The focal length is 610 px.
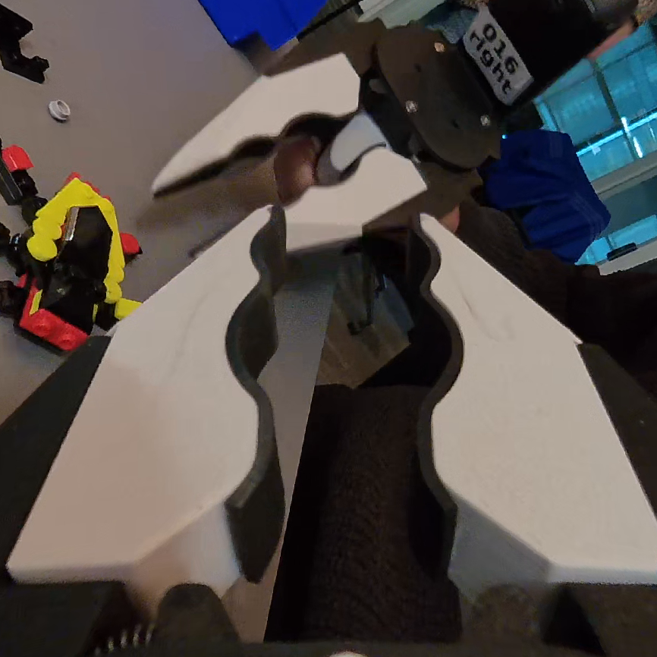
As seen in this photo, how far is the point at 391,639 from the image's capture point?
0.224 metres

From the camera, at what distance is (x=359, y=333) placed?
243.8cm

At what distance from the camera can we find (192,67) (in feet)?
1.191

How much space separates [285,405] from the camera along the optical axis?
0.987ft

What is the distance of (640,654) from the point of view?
58mm

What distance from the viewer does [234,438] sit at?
0.263ft

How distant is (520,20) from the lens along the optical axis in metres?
0.230

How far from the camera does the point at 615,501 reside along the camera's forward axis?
71mm

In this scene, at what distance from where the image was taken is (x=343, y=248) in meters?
0.453
